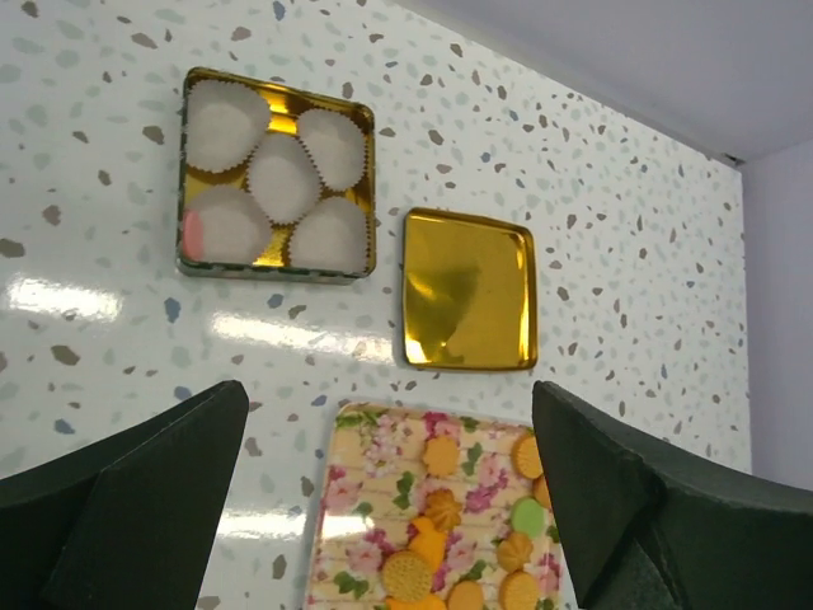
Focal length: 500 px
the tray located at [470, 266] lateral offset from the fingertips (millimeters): 75 right
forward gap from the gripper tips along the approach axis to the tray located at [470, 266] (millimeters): 339
